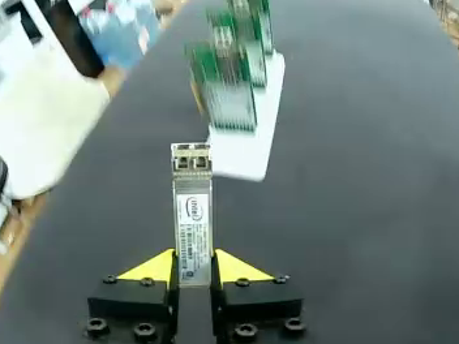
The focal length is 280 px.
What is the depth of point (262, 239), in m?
0.28
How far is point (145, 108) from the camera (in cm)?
45.3
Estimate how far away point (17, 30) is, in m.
1.15
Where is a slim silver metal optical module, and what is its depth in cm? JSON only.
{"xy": [191, 157], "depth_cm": 10.4}
